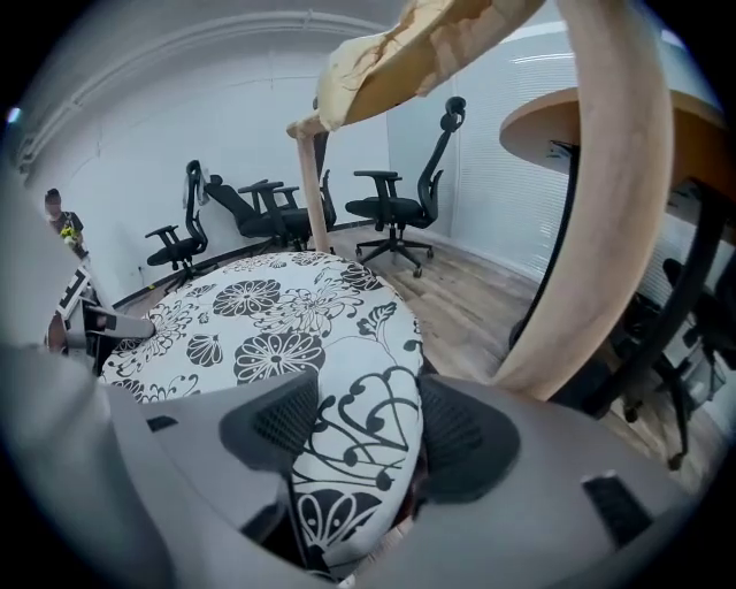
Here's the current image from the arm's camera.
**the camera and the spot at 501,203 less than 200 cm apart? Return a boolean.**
True

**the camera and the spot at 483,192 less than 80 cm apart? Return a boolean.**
False

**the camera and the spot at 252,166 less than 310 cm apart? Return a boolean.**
True

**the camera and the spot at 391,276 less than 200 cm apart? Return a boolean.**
True

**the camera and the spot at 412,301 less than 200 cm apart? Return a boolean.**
True

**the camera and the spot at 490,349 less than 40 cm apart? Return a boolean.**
False

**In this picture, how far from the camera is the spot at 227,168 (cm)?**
135.3 cm

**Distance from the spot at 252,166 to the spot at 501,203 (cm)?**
247.7 cm

